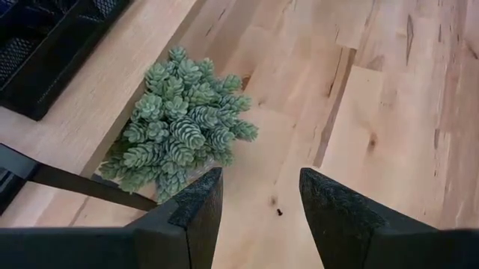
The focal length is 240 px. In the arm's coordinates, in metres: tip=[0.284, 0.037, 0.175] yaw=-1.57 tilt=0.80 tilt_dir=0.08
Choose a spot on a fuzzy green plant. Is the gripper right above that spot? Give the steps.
Fuzzy green plant: pixel (183, 128)
Going straight down, the gripper lands at: (264, 223)
Gap right in the image ≈ -0.058 m
Gap up in the image ≈ 0.054 m
Image right, in the arm's axes = (cos(yaw), sin(yaw)) = (cos(-1.57), sin(-1.57)) = (0.001, -1.000)
Image up, in the arm's axes = (-sin(yaw), cos(yaw)) = (1.000, 0.001)
Move = gap right * image right + gap up * image up = -0.058 * (0.001, -1.000) + 0.054 * (1.000, 0.001) = (0.054, 0.058) m
New position = tip + move = (0.284, 0.037) + (0.054, 0.058) = (0.338, 0.095) m
Distance to move = sqrt(0.054^2 + 0.058^2) = 0.079 m
Lined up (within 0.02 m)? 0.079 >= 0.02, so no
